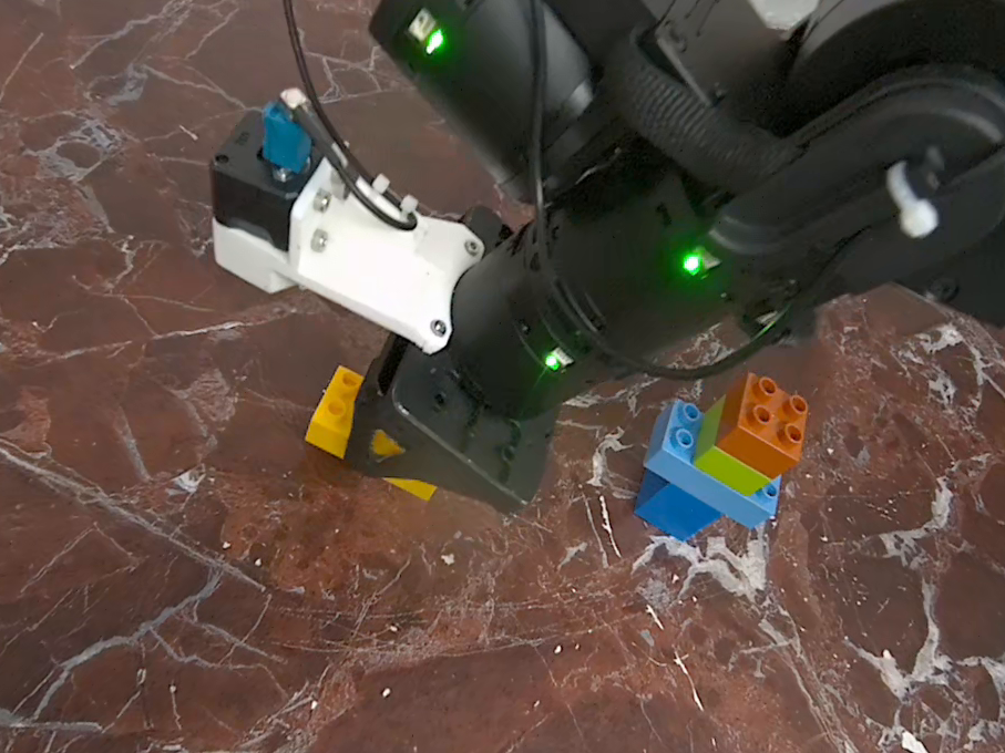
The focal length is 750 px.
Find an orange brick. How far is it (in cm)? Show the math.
Location: (760, 416)
Edge pixels: (723, 402), (801, 447)
Size in the image = √((801 - 723)² + (447 - 402)²) = 90 px
Real size ≈ 3.8 cm
Distance from the camera = focal length · real size / size in the image = 750 · 3.8 / 90 = 31.7 cm
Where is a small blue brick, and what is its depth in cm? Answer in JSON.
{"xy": [672, 457], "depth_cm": 36.1}
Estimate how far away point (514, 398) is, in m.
0.259
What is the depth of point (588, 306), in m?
0.222
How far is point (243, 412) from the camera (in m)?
0.358
